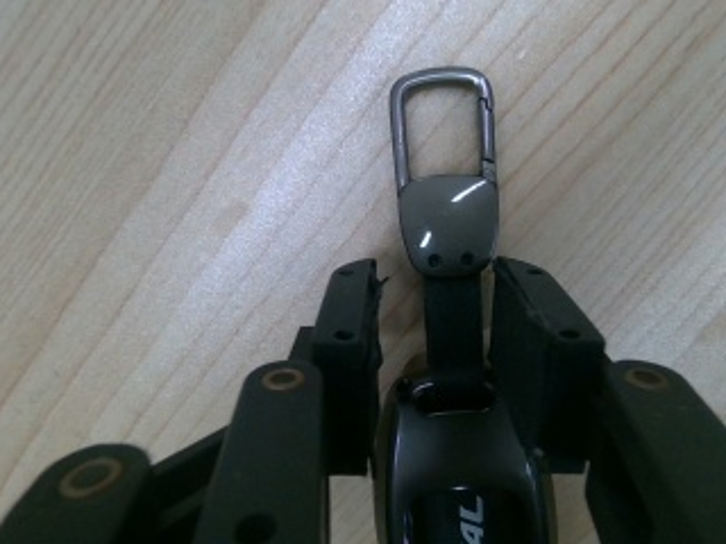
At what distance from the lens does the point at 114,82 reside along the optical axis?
0.366 feet

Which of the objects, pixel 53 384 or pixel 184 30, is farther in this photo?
pixel 53 384

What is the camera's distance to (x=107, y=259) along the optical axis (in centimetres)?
12.1

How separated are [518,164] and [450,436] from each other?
0.06m

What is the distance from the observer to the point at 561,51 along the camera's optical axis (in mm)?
100

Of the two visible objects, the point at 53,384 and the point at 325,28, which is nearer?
the point at 325,28

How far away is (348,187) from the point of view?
4.38 inches

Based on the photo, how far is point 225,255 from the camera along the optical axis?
0.386 ft

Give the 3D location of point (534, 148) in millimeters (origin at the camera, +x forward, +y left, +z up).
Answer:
(105, -37, 27)

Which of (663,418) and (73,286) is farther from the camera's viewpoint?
(73,286)

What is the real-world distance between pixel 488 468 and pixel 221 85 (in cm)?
9.6

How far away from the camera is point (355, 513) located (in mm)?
130

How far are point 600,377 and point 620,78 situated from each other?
67mm

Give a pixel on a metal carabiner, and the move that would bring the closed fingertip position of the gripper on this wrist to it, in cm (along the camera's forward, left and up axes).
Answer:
(443,121), offset (-0.7, -0.3, 4.0)

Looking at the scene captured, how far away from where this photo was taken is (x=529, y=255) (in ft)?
0.36

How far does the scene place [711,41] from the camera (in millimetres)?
97

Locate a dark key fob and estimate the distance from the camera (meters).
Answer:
(457, 463), 0.088 meters

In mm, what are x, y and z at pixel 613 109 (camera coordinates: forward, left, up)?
(101, -53, 34)

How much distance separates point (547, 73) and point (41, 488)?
109mm
